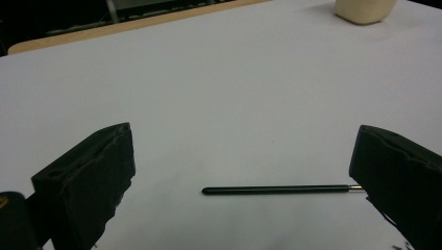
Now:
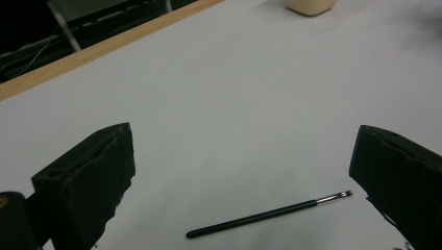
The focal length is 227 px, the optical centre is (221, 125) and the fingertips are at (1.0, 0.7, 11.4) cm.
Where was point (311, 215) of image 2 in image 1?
[338, 199]
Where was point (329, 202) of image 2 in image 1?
[359, 192]
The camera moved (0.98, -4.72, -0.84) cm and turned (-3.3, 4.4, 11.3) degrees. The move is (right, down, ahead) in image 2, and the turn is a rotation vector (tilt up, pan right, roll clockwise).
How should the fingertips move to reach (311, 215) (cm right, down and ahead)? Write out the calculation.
In image 1: (338, 199)
Lens distortion: small
With the camera's turn undone = (338, 199) rotated by (3.3, -4.4, -11.3) degrees = (326, 161)
Shift in y = 161 - 215 = -54 px
Pixels from centre = 161 - 125 = 36 px
Depth = (focal length * move down - pixels from centre * move ahead) / shift = (227 * (-4.72) - 36 * (-0.84)) / (-54) = (-1071.44 - (-30.24)) / (-54) = -1041.2 / (-54) = 19.3 cm
Right of the camera = (x - centre x) * depth / focal length = (311 - 221) * 19.3 / 227 = 7.7 cm
Down from the camera = (y - centre y) * depth / focal length = (215 - 125) * 19.3 / 227 = 7.7 cm
Offset = (right, down, depth) - fingertips = (7.7, 7.7, 19.3) - (1.0, 0.7, 11.4) = (6.7, 7.0, 7.9) cm
If I closed now, would that point be between the fingertips? no
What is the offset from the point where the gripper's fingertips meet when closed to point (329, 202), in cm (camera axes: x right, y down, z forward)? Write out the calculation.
In image 1: (359, 192)
Lens distortion: small
With the camera's turn undone = (359, 192) rotated by (3.3, -4.4, -11.3) degrees = (343, 151)
Shift in y = 151 - 202 = -51 px
Pixels from centre = 151 - 125 = 26 px
Depth = (focal length * move down - pixels from centre * move ahead) / shift = (227 * (-4.72) - 26 * (-0.84)) / (-51) = (-1071.44 - (-21.84)) / (-51) = -1049.6 / (-51) = 20.6 cm
Right of the camera: about 10.0 cm
Down from the camera: about 7.1 cm
Offset = (right, down, depth) - fingertips = (10.0, 7.1, 20.6) - (1.0, 0.7, 11.4) = (9.0, 6.4, 9.2) cm
If I closed now, would that point be between the fingertips? no
